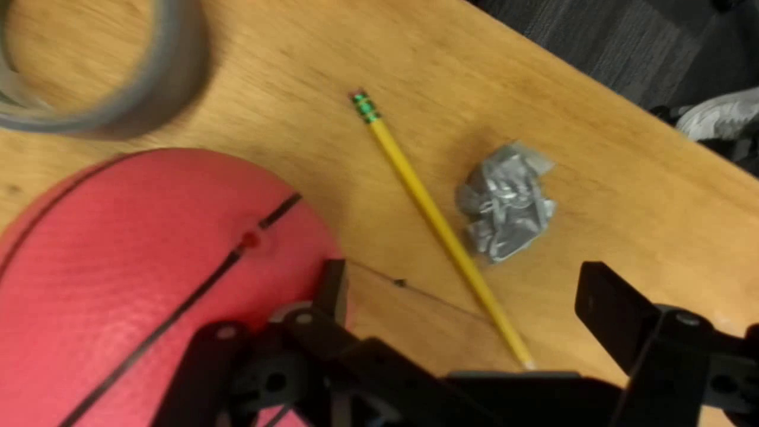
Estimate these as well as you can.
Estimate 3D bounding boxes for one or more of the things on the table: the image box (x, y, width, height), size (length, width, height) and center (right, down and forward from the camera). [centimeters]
1. crumpled silver tape: [455, 142, 101, 121]; [4.9, 4.5, 2.5]; [6.2, -0.6, 21.8] cm

